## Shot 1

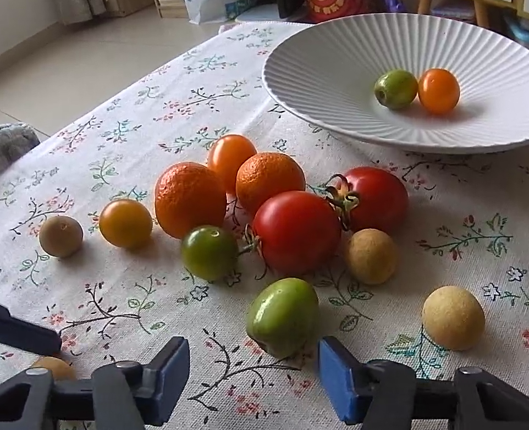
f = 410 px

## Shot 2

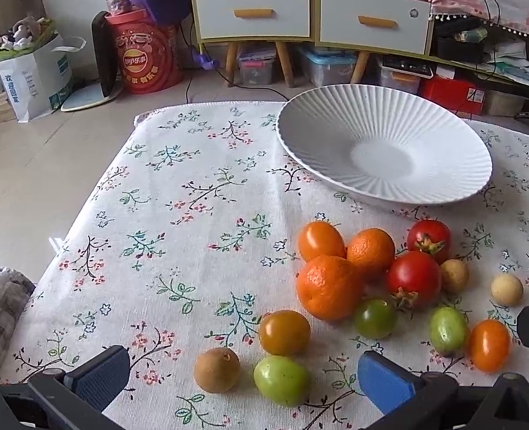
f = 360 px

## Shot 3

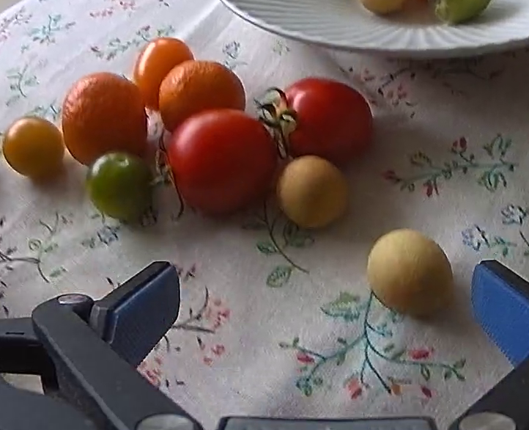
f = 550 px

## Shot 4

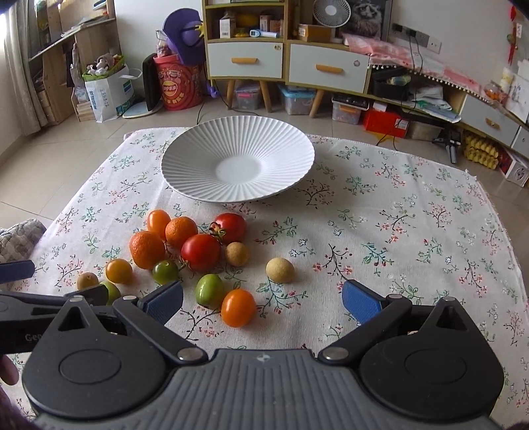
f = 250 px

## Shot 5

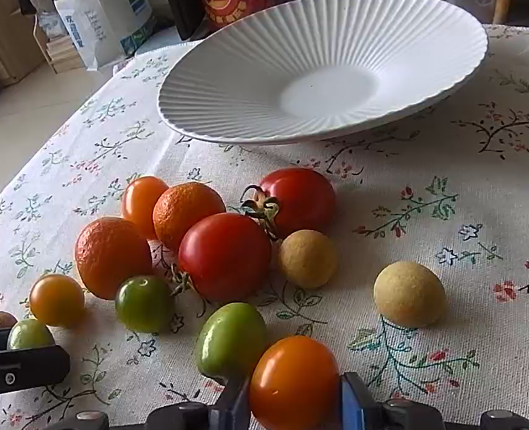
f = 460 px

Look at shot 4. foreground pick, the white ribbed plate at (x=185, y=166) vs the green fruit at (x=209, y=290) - The green fruit
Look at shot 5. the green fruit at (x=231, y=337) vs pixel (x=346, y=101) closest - The green fruit at (x=231, y=337)
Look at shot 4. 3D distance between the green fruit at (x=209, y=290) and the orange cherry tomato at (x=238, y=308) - 31 mm
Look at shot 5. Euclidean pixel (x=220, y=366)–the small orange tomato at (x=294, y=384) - 32 mm
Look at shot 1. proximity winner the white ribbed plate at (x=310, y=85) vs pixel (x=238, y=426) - Pixel (x=238, y=426)
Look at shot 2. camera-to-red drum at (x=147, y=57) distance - 1176 mm
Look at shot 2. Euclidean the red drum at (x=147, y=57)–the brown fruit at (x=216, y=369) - 1264 mm
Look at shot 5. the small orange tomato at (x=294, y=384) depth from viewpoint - 142 mm
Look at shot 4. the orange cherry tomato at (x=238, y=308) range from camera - 201 mm
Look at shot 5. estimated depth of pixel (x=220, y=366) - 159 mm
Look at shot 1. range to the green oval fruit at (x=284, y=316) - 153 mm
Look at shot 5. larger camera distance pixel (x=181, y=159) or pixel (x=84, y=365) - Pixel (x=181, y=159)
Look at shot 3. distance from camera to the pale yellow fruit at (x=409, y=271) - 156 mm
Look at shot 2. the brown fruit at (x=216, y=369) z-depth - 182 mm
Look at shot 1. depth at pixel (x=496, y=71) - 260 mm
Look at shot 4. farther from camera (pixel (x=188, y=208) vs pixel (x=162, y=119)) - Pixel (x=162, y=119)
